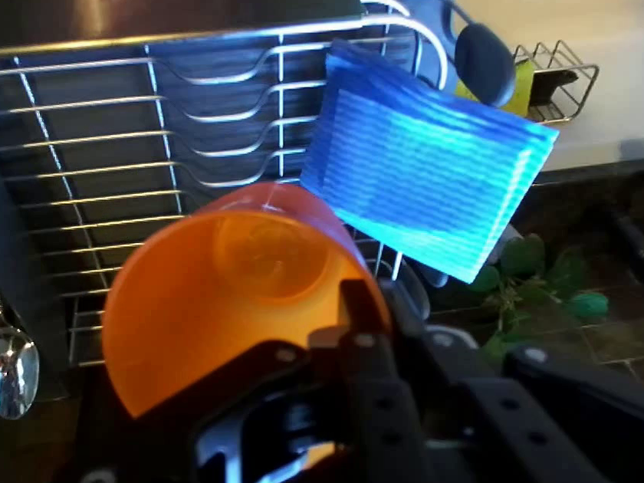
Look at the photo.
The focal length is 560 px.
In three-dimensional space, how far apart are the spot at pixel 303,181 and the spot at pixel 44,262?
Approximately 26.9 centimetres
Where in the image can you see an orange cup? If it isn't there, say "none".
188,317
